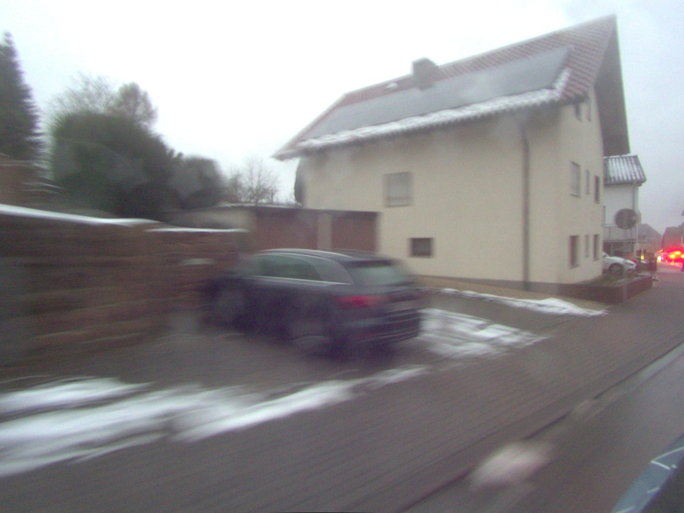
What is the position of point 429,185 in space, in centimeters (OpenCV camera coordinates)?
(334, -261, 1635)

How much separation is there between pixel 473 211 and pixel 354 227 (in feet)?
15.2

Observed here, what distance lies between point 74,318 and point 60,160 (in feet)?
12.4

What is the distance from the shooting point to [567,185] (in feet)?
46.2

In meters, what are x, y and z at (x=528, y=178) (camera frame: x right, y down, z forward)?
(6.06, -2.43, 14.07)

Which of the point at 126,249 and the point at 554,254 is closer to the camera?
the point at 126,249

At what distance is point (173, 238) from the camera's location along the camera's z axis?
904 centimetres

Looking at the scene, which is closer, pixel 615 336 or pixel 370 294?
pixel 370 294

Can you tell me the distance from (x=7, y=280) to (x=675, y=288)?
22254mm

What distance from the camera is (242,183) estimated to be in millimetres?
67131

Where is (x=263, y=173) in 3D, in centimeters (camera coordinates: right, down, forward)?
(-1280, -1301, 6831)

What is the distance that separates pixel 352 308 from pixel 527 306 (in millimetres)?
7602

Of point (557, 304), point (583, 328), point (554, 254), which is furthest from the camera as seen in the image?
point (554, 254)

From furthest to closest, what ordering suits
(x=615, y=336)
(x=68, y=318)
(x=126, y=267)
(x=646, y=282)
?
1. (x=646, y=282)
2. (x=615, y=336)
3. (x=126, y=267)
4. (x=68, y=318)

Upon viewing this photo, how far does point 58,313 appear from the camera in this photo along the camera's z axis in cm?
513

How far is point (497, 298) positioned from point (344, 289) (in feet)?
26.3

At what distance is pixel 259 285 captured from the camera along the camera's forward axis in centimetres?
669

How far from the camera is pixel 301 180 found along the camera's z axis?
20034 mm

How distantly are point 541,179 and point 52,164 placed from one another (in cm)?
1337

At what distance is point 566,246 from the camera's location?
558 inches

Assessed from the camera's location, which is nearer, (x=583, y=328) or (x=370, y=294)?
(x=370, y=294)

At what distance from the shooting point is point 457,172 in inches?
616

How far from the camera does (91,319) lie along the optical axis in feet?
17.8
